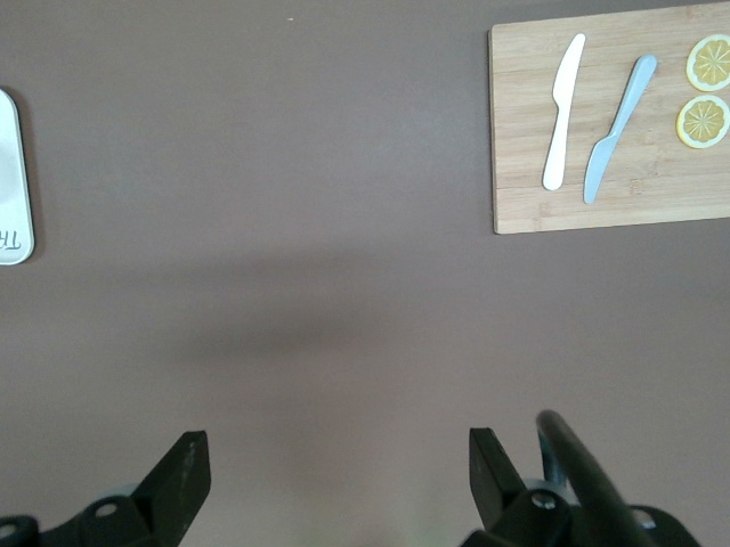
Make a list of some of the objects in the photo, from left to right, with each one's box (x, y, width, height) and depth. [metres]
- wooden cutting board: [489, 2, 241, 232], 0.524 m
- white knife: [543, 33, 43, 157], 0.505 m
- light blue knife: [584, 55, 73, 149], 0.498 m
- lemon slice: [676, 95, 54, 53], 0.508 m

